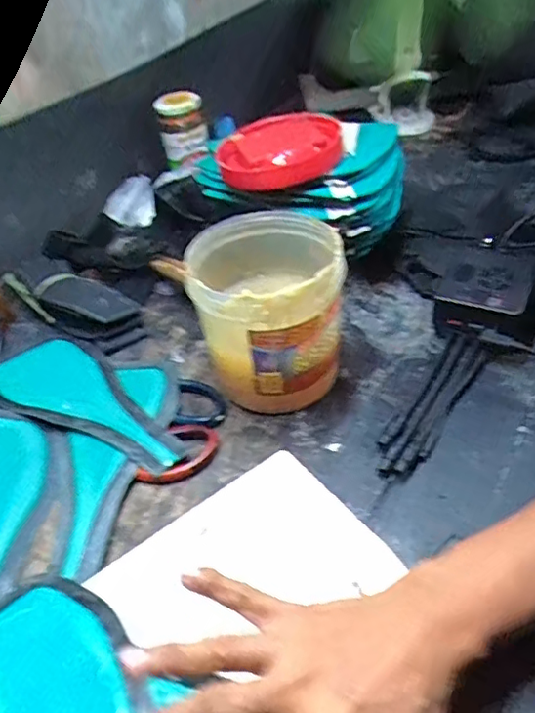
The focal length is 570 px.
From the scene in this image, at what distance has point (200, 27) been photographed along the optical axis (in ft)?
2.668

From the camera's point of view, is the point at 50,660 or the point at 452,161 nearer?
the point at 50,660

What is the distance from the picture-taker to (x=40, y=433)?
47.1 cm

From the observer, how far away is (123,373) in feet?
1.697

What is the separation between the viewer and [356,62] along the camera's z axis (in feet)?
3.130

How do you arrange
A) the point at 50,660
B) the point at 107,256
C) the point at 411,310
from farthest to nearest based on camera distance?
the point at 107,256, the point at 411,310, the point at 50,660

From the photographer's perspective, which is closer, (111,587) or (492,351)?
(111,587)

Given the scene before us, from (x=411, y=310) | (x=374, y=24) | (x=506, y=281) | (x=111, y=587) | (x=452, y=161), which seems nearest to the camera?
(x=111, y=587)

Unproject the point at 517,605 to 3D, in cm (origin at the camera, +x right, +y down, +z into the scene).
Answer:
(12.6, 12.5, 29.0)

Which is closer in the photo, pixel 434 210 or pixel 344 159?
pixel 344 159

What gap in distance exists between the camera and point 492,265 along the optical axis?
0.524 meters

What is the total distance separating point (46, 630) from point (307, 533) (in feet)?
0.554

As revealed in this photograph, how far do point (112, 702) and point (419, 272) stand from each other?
1.520 feet

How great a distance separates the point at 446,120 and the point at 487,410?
55.0 centimetres

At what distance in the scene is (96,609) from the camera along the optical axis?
0.354m

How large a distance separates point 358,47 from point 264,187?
0.552 m

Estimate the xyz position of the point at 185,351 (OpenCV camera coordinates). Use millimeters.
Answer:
(-79, -5, 558)

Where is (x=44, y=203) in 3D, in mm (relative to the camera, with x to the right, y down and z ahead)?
(-264, -181, 679)

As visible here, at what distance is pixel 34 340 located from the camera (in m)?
0.573

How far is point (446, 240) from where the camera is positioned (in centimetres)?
61.3

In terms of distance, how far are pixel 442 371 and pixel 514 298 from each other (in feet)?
0.287

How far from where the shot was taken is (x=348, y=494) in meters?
0.421

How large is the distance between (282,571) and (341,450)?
121 mm
